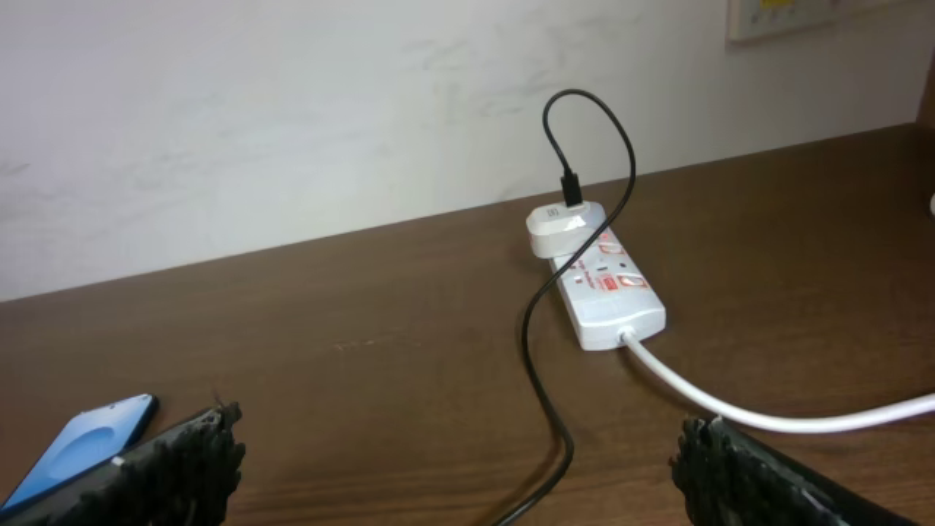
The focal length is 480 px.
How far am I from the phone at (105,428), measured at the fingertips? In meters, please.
About 0.409 m.
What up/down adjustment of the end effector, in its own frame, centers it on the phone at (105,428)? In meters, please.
Down: 0.204 m.
